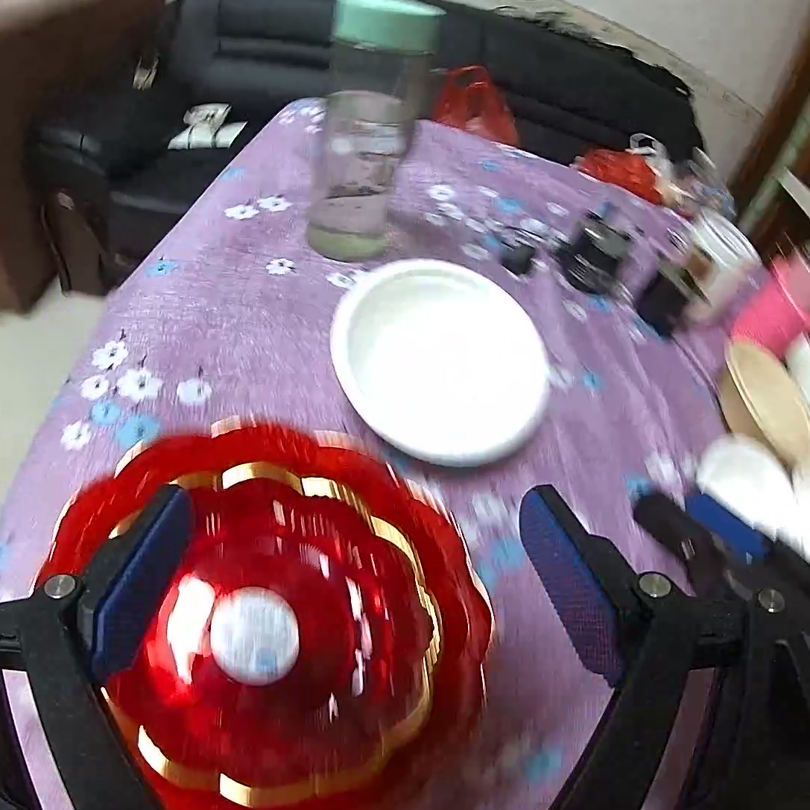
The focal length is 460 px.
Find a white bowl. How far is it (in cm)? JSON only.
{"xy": [439, 360], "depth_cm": 31.2}
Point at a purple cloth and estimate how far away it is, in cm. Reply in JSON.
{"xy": [219, 326], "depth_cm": 30.5}
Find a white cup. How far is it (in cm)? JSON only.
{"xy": [732, 255], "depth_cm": 35.5}
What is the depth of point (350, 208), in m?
0.338
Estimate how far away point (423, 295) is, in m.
0.307
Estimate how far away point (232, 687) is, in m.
0.176
